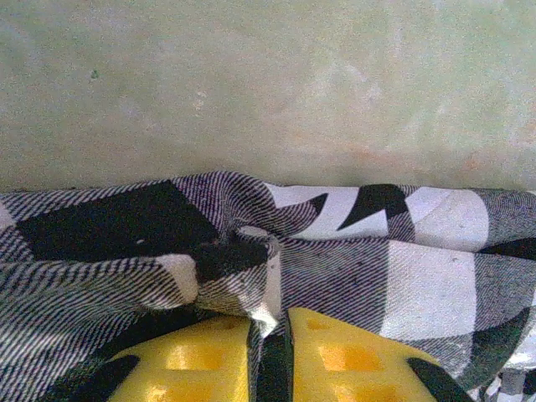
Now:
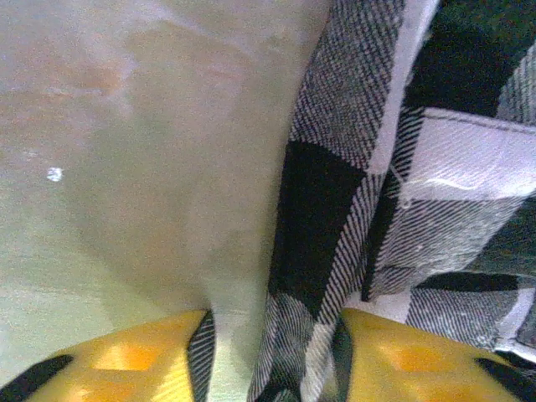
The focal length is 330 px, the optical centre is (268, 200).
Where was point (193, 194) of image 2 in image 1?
out of view
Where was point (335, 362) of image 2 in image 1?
on the gripper
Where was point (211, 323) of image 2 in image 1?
on the gripper
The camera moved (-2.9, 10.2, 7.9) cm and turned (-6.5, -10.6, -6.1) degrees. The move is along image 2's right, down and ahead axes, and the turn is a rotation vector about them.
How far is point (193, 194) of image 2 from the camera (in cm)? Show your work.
Same point in image 1: out of view, so can't triangulate
Estimated depth ≈ 7.0 cm
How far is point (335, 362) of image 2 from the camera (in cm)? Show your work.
Same point in image 1: it moves with the camera, so can't triangulate
Estimated depth ≈ 8.8 cm
